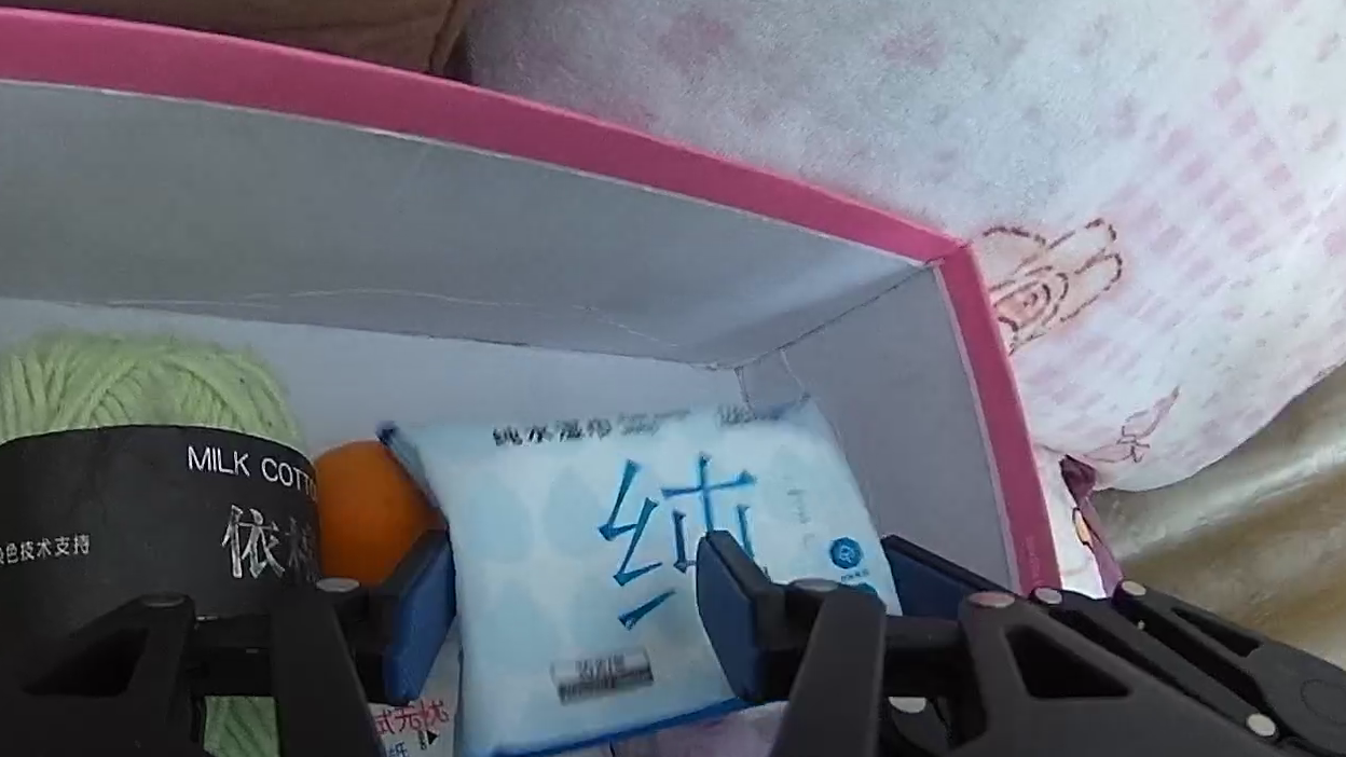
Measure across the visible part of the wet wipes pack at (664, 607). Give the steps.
Physical span ≈ 6.1 cm
Endpoints: (628, 418), (686, 719)
Span in pixels = √((686 − 628)² + (719 − 418)²) = 307 px
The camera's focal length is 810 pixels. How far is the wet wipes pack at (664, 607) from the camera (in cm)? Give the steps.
Depth = focal length × physical span / span in pixels = 810 × 6.1 / 307 = 16.1 cm
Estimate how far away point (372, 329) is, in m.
0.230
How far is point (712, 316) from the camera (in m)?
0.252
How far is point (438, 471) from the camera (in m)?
0.142
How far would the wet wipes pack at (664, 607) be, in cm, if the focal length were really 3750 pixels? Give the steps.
Depth = focal length × physical span / span in pixels = 3750 × 6.1 / 307 = 74.5 cm
